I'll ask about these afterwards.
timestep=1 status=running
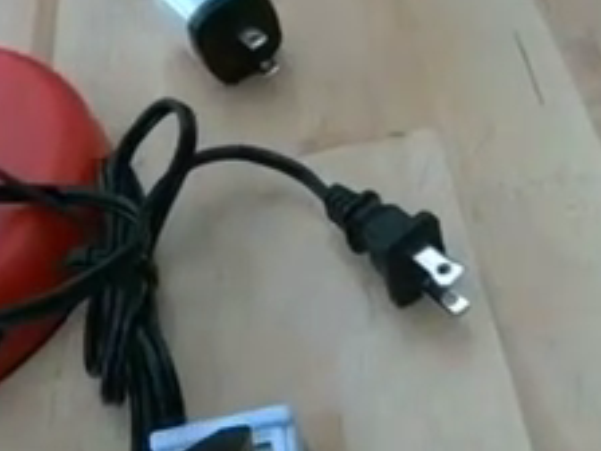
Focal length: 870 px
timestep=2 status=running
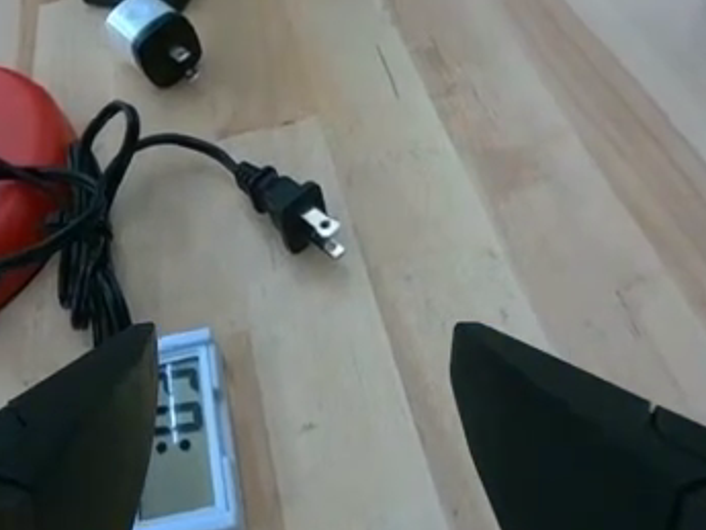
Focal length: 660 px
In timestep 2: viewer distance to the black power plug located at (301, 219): 227 mm
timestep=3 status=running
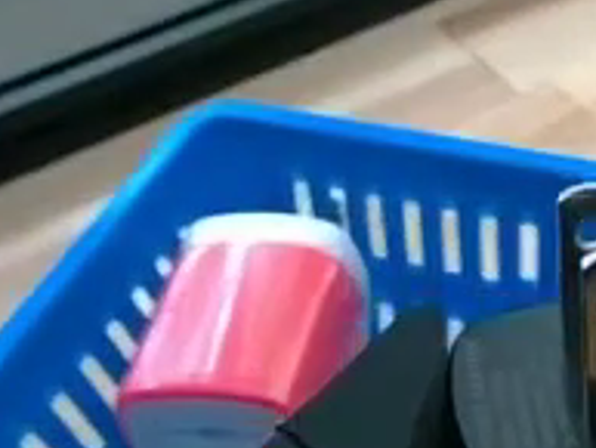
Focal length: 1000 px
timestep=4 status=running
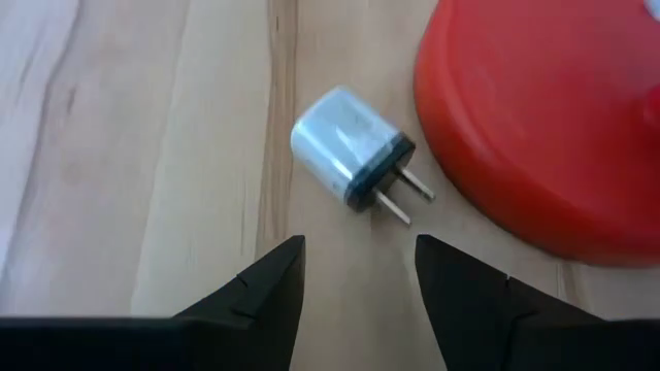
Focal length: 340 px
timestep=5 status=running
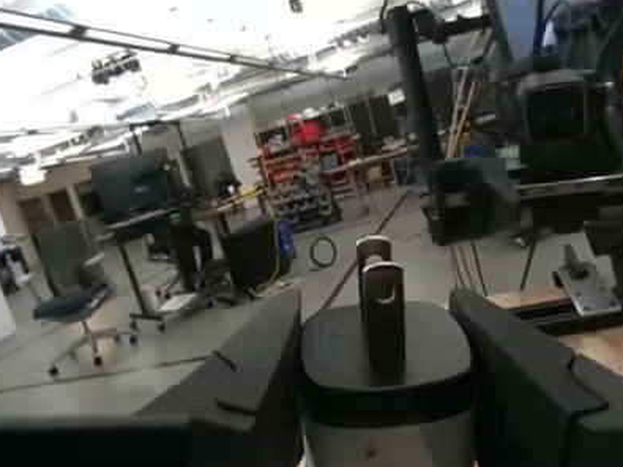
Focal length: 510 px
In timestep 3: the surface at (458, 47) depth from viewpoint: 282 mm
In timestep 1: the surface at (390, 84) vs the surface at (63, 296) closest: the surface at (63, 296)
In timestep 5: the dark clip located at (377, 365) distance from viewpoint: 81 mm
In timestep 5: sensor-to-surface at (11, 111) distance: 4866 mm
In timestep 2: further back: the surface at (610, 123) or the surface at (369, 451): the surface at (610, 123)
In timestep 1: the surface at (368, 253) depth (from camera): 237 mm
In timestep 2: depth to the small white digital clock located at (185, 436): 191 mm
